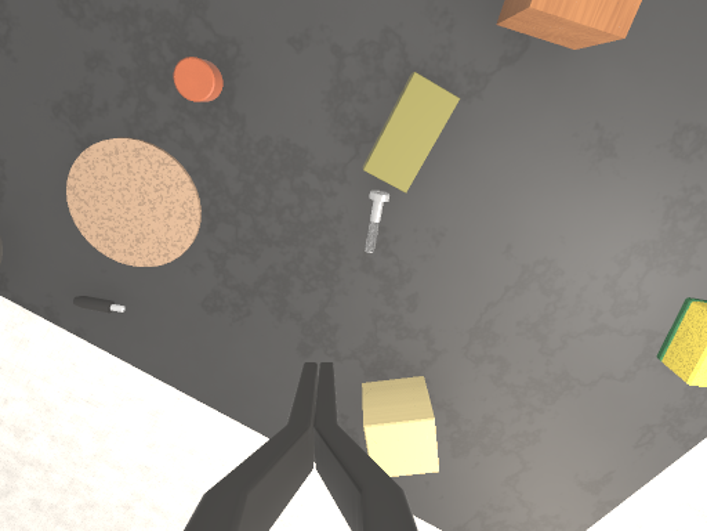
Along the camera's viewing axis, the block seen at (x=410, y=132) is 295 millimetres out.
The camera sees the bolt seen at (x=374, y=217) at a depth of 324 millimetres.
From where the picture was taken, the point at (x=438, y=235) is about 341 millimetres away.
